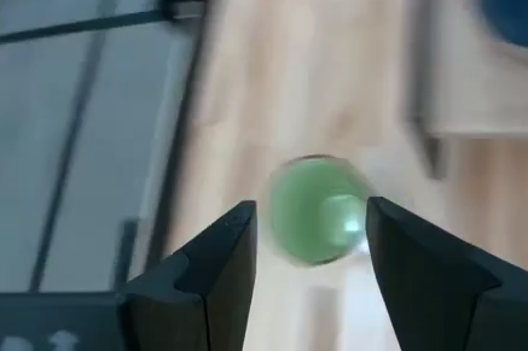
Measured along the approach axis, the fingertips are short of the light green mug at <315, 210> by 8in.
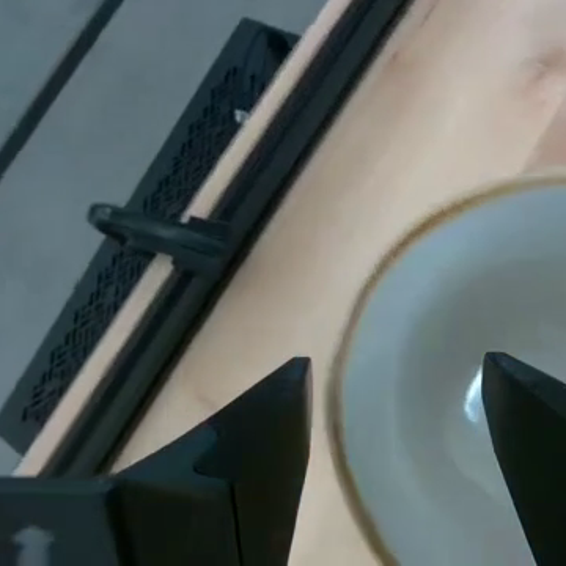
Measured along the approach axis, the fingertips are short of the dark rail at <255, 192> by 6in.
